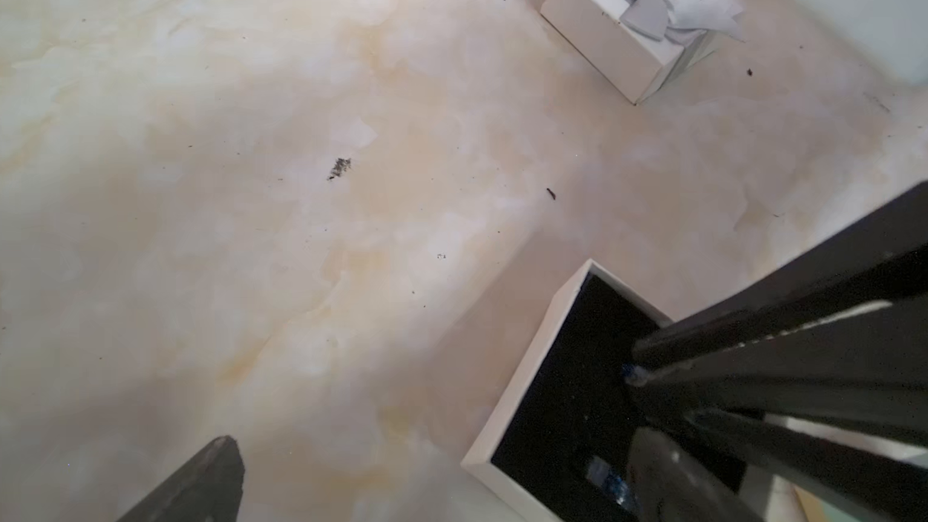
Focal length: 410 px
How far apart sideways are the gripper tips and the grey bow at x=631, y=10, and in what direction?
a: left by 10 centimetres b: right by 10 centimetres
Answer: b
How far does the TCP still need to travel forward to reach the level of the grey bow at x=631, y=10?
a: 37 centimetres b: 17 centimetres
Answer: b
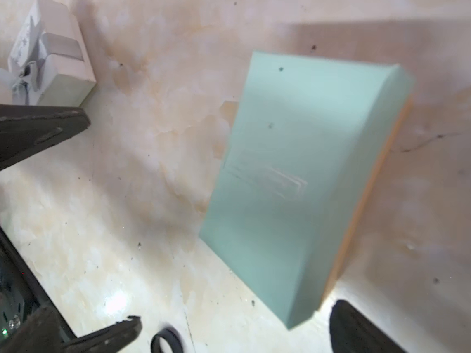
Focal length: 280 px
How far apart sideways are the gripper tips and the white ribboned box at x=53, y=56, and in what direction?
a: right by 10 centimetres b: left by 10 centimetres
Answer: b
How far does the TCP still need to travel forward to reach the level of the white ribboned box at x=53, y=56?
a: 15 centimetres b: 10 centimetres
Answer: a
